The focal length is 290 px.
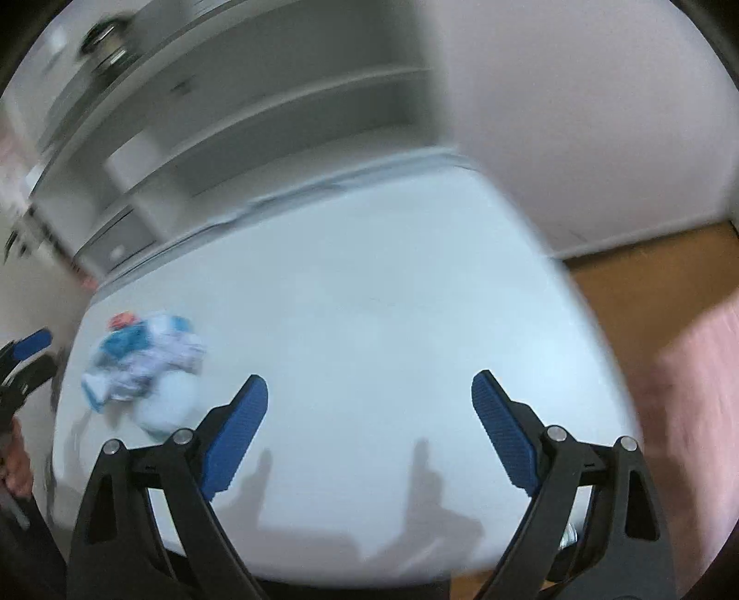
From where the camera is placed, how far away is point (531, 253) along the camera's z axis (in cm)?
21.6

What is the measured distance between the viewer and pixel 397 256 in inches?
9.88

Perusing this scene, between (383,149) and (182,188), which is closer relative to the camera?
(383,149)

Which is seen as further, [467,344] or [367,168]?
[367,168]

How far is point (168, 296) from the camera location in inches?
12.18

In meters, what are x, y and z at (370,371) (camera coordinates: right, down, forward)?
(-0.001, 0.048, 0.192)

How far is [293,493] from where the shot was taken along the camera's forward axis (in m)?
0.15

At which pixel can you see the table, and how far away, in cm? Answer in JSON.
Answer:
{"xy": [393, 299], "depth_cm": 22.4}

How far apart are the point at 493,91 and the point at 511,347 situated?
512 millimetres

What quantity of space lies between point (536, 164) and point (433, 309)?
1.907 feet

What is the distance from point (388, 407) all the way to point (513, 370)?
86mm

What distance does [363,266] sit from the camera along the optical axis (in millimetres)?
254

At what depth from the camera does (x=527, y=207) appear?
0.64 m

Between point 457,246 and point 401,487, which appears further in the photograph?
point 457,246

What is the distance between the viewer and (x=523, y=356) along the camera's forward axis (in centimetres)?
16.8

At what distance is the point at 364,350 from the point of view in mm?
204

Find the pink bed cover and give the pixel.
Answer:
[693,368]

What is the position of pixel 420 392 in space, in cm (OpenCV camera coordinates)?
(3.1, 5.8, 17.5)

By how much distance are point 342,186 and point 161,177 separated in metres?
0.37
